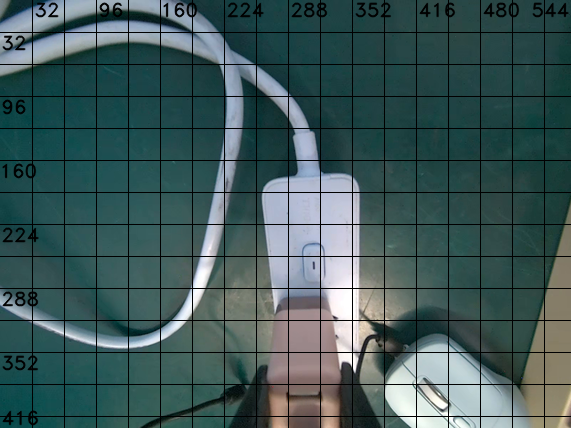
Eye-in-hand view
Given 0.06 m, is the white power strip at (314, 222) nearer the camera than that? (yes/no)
No
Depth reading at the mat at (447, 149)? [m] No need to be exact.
Roughly 0.12 m
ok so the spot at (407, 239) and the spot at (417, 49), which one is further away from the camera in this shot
The spot at (407, 239)
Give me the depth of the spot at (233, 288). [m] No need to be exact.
Roughly 0.15 m
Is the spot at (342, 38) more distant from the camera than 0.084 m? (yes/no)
Yes
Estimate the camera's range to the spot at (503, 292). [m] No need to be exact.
Roughly 0.13 m
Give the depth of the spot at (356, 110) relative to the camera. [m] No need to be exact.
Roughly 0.12 m
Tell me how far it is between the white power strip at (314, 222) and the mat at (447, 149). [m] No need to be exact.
Roughly 0.08 m
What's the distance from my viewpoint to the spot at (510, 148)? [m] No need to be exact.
Roughly 0.12 m
